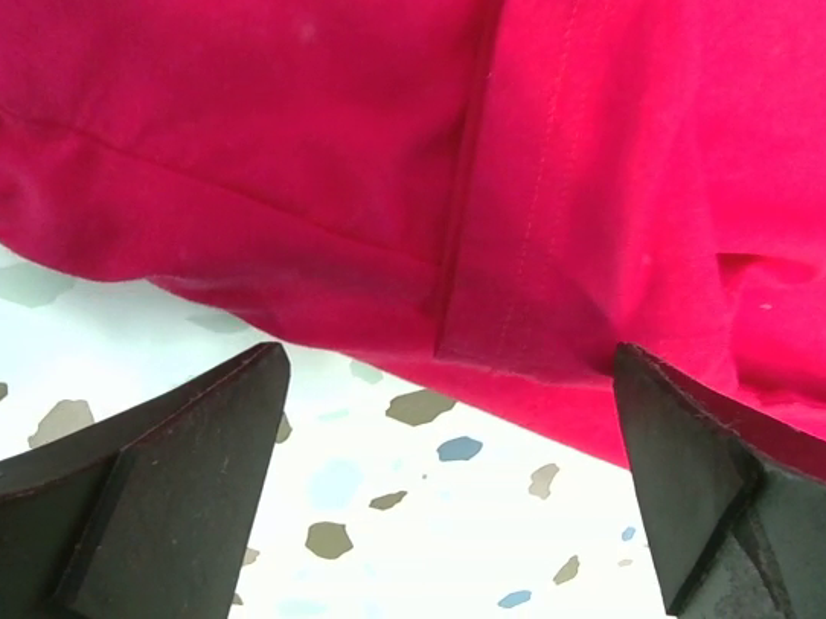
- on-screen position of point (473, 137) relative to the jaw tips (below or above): above
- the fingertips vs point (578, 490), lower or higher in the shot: higher
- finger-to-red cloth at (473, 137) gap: 5.4 centimetres
